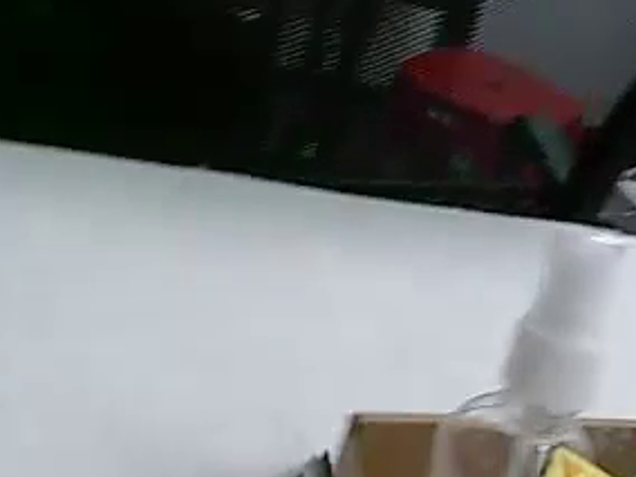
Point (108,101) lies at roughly 69.6 cm from the camera.
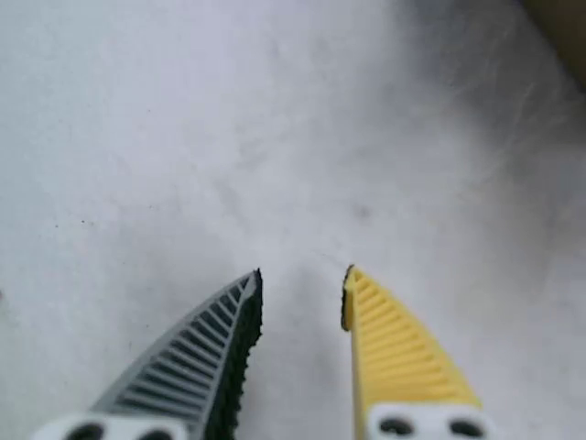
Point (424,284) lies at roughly 16.9 cm from the camera.
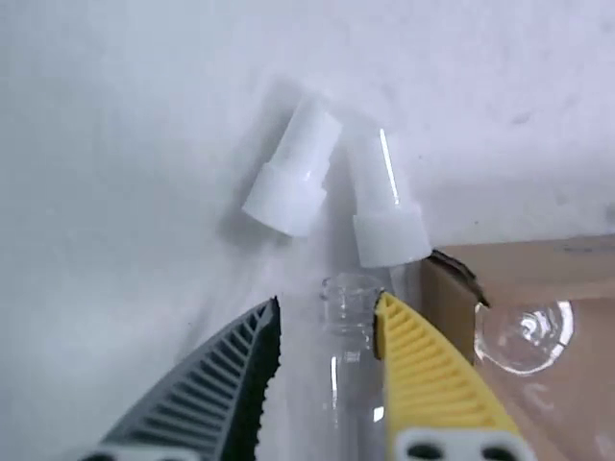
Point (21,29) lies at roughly 14.8 cm from the camera.
